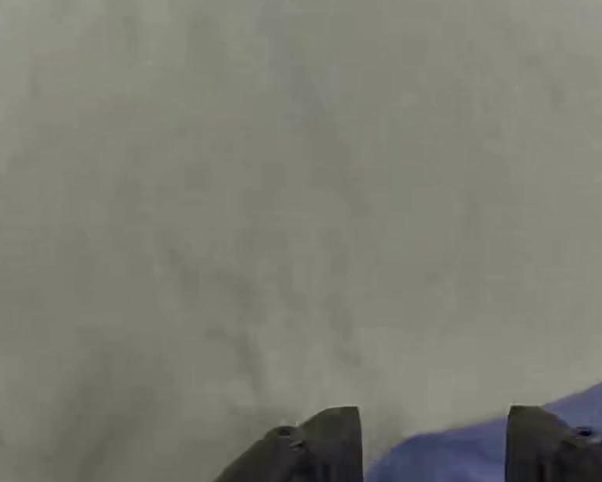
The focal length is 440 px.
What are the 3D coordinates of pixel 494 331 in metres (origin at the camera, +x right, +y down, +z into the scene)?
(0.082, 0.040, 0.176)

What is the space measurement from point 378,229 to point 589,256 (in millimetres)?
114

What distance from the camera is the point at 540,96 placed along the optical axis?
263 millimetres

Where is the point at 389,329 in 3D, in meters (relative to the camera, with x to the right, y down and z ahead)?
(0.035, 0.036, 0.176)

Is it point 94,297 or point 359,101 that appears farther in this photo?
point 359,101

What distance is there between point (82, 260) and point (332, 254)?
11.1 centimetres

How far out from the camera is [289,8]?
290 mm

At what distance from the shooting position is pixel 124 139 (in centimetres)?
22.0

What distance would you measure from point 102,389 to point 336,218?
4.87 inches

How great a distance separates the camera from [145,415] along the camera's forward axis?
6.22 inches

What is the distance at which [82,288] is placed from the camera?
0.180 m

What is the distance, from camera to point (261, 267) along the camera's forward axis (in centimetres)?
18.9

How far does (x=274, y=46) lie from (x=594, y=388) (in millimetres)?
263

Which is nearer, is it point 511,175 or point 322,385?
point 322,385

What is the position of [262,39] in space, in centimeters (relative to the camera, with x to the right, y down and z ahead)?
(-3.0, -12.7, 26.9)

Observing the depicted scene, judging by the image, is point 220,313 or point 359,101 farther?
point 359,101

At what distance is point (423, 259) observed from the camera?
7.60 inches

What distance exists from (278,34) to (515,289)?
0.214 m

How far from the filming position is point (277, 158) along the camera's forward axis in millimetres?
219

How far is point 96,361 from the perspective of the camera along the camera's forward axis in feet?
0.544

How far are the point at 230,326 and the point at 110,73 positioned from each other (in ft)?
0.561
